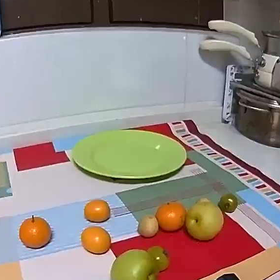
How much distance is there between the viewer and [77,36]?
60.7 cm

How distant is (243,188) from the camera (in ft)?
1.675

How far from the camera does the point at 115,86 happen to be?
2.253 ft

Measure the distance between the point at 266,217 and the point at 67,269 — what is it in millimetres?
307

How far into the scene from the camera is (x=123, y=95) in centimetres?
70.5

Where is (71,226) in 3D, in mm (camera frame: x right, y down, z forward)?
(-93, 118, 389)

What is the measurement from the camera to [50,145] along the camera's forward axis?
2.025ft

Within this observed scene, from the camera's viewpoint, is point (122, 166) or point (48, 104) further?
point (48, 104)

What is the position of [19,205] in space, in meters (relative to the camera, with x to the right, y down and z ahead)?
(-0.186, 0.100, 0.430)

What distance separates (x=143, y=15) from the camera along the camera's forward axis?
2.383 ft

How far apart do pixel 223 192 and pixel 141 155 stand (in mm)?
183

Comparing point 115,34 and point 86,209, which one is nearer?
point 86,209

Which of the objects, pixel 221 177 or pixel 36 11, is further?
pixel 36 11

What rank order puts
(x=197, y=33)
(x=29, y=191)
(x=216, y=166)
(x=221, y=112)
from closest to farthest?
(x=29, y=191) → (x=216, y=166) → (x=197, y=33) → (x=221, y=112)

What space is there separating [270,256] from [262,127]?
420mm

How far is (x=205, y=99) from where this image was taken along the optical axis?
821 mm

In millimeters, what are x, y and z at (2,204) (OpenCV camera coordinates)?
(-214, 99, 428)

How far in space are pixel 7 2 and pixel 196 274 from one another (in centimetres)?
63.1

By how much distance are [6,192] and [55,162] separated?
13.1 centimetres

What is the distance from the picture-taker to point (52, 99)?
2.058ft

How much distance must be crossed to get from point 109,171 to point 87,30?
0.325 metres

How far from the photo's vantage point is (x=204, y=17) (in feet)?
2.658

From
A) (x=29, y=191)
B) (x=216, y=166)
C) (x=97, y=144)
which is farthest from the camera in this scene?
(x=97, y=144)
